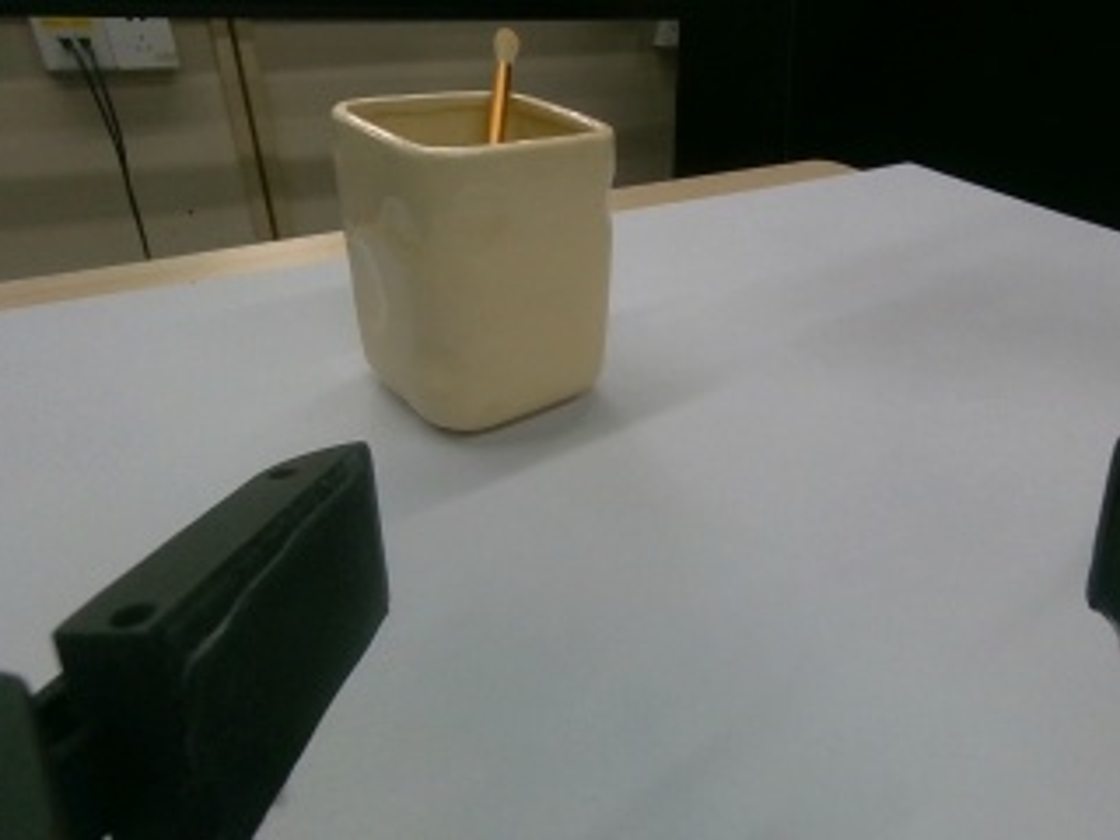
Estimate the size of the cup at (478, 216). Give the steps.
Actual size ≈ 13.6 cm
Endpoints: (469, 92), (493, 423)
Size in the image = √((493 - 469)² + (423 - 92)²) = 332 px
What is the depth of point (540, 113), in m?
0.300
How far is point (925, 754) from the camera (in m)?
0.195
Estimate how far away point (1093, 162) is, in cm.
102.2
